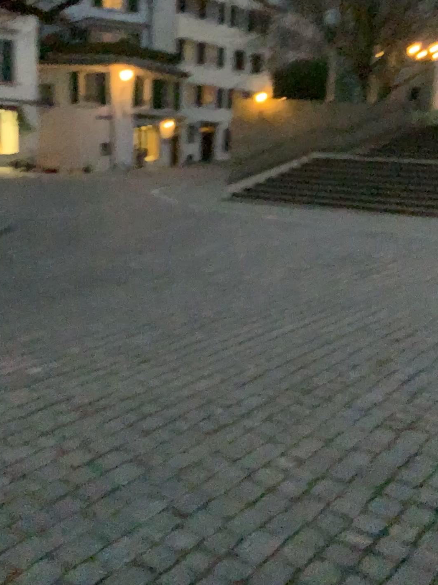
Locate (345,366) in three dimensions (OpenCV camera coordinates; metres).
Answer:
(0.84, 0.49, 4.37)

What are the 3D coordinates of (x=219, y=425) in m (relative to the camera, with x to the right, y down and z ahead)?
(0.00, 0.67, 3.37)

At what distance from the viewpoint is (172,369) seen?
4.23 meters

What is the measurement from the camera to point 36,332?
494 centimetres

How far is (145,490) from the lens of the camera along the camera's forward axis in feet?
8.85

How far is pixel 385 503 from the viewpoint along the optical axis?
2643 mm

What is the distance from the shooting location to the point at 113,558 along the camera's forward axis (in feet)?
7.39

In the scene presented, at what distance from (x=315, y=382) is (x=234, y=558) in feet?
6.22

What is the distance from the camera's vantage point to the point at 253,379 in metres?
4.09

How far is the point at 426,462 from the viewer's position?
3.00m

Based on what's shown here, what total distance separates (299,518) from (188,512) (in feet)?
1.37

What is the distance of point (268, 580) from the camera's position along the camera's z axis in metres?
2.16

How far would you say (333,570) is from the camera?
2.21 meters

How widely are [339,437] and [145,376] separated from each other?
1358 mm

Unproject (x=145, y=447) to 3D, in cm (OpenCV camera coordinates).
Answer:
(-34, 71, 310)
